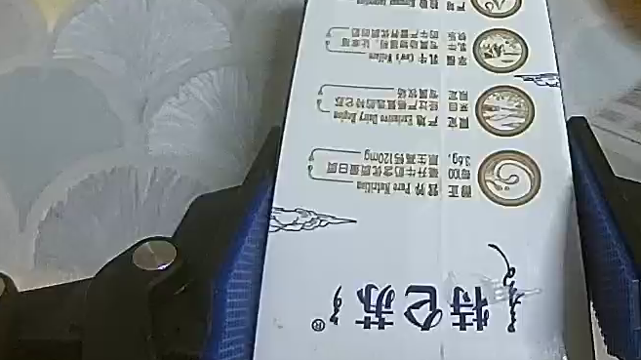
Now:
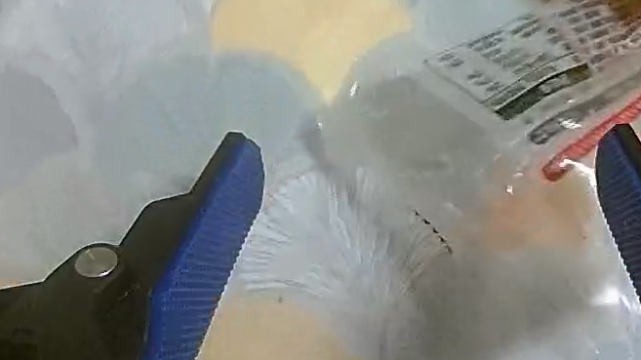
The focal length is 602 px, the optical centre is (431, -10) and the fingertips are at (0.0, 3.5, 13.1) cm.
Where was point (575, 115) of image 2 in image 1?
out of view
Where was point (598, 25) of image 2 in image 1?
out of view
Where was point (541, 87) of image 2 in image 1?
out of view
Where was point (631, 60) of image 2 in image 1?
out of view
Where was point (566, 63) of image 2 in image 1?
out of view
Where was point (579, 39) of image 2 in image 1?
out of view
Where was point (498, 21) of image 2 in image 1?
[636, 77]
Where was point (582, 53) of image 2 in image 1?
out of view
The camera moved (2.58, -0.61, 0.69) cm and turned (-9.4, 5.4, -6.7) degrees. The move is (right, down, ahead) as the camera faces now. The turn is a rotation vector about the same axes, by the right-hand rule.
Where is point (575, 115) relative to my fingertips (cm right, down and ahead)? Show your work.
Match in image 1: out of view, so can't triangulate
Depth by eye ≈ 16.9 cm
Right of the camera ≈ 4.2 cm
Down from the camera ≈ 3.7 cm
Offset = (right, down, depth) - fingertips = (4.2, 3.7, 16.9) - (0.0, 3.5, 13.1) = (4.2, 0.2, 3.8) cm
Would closing now pinch that exact spot? no
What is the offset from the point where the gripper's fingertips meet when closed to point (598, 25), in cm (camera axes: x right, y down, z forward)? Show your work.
Match in image 1: out of view, so can't triangulate
Depth by eye ≈ 19.9 cm
Right of the camera ≈ 5.7 cm
Down from the camera ≈ 1.2 cm
Offset = (right, down, depth) - fingertips = (5.7, 1.2, 19.9) - (0.0, 3.5, 13.1) = (5.7, -2.3, 6.8) cm
Would closing now pinch that exact spot? no
